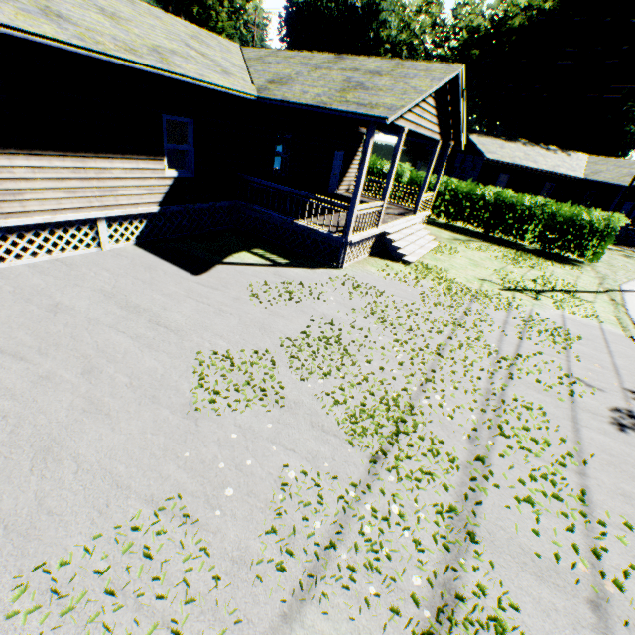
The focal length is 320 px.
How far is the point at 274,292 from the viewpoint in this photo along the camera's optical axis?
8.55 meters

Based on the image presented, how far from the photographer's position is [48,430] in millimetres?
4102

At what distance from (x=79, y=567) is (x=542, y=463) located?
616 centimetres

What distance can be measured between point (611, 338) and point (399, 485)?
981cm

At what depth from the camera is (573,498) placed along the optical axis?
4.59 m

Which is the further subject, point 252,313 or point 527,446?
point 252,313

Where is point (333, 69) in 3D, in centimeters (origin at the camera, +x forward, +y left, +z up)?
(1145, -59, 892)

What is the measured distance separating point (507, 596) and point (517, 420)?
3.16 meters

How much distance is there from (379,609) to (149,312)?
6298 millimetres

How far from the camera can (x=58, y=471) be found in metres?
3.69

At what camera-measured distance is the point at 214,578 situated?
3.09 meters

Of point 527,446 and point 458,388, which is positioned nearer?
point 527,446

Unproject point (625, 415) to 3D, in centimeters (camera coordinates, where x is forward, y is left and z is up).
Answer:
(653, -634, -201)

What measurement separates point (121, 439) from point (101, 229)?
6.83 meters

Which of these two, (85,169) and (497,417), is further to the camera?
(85,169)

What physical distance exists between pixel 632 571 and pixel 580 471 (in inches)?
59.2

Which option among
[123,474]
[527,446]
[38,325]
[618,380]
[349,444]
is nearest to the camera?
[123,474]

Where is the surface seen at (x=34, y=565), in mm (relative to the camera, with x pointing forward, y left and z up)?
(2949, 2631, -2299)

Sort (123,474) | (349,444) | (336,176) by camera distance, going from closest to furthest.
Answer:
(123,474) < (349,444) < (336,176)

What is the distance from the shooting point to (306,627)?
114 inches

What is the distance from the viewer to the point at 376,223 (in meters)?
12.1

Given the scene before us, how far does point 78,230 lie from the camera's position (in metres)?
9.84

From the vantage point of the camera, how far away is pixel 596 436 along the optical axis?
5832 millimetres
